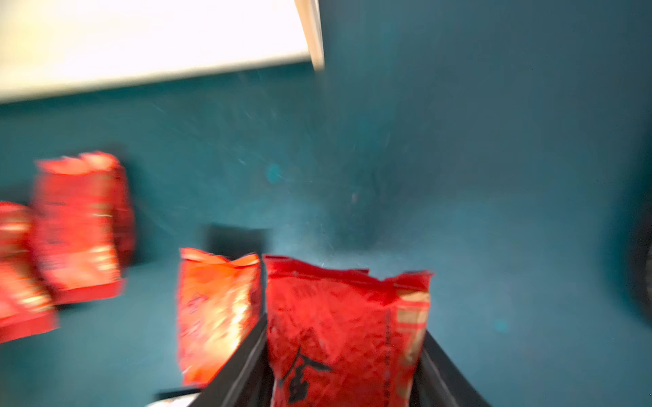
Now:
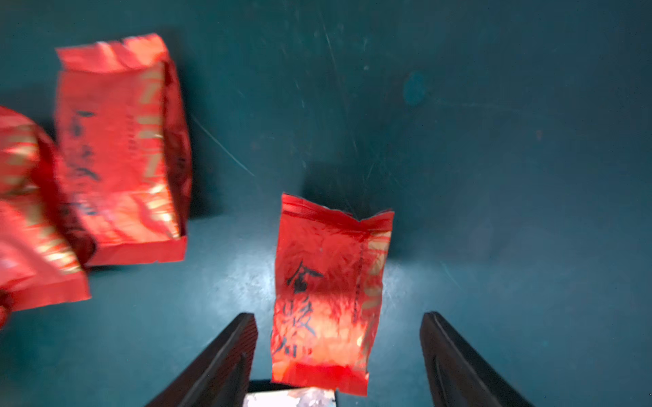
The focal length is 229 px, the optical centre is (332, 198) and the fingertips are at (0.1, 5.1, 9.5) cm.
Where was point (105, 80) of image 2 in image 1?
[69, 179]
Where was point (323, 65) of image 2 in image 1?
[215, 162]
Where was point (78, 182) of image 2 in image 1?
[50, 247]
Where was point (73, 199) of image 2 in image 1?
[46, 258]
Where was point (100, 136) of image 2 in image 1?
[66, 215]
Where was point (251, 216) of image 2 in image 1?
[172, 262]
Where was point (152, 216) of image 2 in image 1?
[98, 267]
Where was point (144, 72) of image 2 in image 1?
[95, 174]
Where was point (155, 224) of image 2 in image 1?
[100, 273]
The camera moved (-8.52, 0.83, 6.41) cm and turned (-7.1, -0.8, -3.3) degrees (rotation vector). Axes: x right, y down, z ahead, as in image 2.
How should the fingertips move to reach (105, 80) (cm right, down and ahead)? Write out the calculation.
In image 1: (69, 179)
Lens distortion: small, but non-square pixels can throw off triangulation
Estimated depth ≈ 10.6 cm
Right of the camera ≈ -10.6 cm
Down from the camera ≈ -5.1 cm
Offset = (right, down, depth) − fingertips = (-10.6, -5.1, 10.6) − (0.1, 5.1, 9.5) = (-10.7, -10.2, 1.1) cm
Between the fingers? no
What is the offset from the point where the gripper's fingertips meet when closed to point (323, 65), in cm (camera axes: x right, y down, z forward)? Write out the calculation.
In image 1: (215, 162)
Lens distortion: small
Without the rotation = (215, 162) rotated by (7.1, 0.8, 3.3) degrees = (219, 126)
Parallax in x = 219 − 323 = -104 px
Pixels from centre = 219 − 332 = -113 px
Depth = (focal length × move right − pixels from centre × move ahead) / parallax = (229 × (-8.52) − (-113) × 6.41) / (-104) = (-1951.08 − (-724.33)) / (-104) = -1226.75 / (-104) = 11.8 cm
Right of the camera ≈ -0.5 cm
Down from the camera ≈ -6.4 cm
Offset = (right, down, depth) − fingertips = (-0.5, -6.4, 11.8) − (0.1, 5.1, 9.5) = (-0.6, -11.5, 2.3) cm
Between the fingers? no
